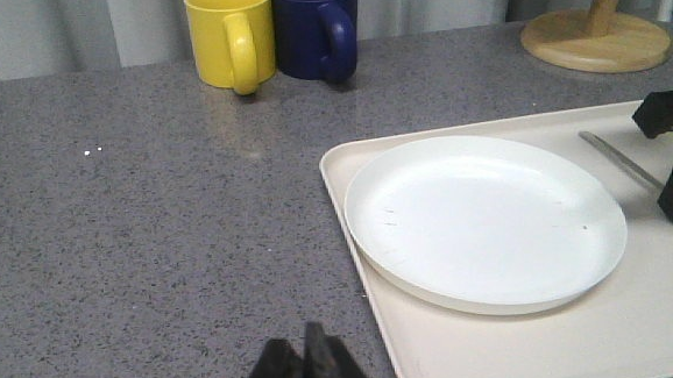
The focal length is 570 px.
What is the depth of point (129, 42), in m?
0.638
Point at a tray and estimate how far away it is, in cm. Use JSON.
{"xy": [469, 368], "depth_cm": 31.8}
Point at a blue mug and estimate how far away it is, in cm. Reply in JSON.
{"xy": [314, 22], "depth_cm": 55.6}
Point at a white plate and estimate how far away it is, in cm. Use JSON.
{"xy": [482, 225], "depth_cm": 40.5}
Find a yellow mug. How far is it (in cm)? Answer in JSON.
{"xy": [232, 33], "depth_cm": 53.4}
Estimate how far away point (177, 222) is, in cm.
42.9
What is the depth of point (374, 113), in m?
0.542
